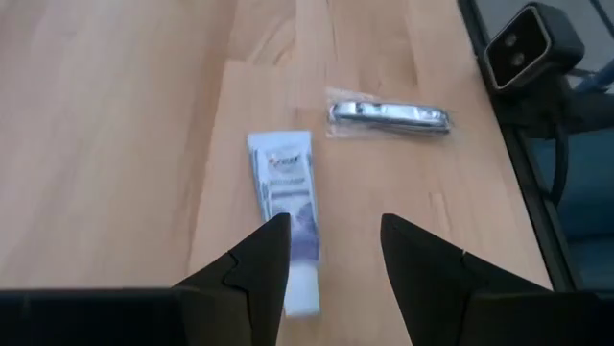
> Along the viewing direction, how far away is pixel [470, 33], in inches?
10.4 inches
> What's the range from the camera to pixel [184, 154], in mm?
173 millimeters
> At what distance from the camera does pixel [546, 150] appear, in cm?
21.4 centimeters
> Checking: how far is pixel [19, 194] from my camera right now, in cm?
14.9 centimeters
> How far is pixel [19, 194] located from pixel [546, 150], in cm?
31.4 centimeters
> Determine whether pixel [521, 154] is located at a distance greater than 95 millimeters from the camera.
yes
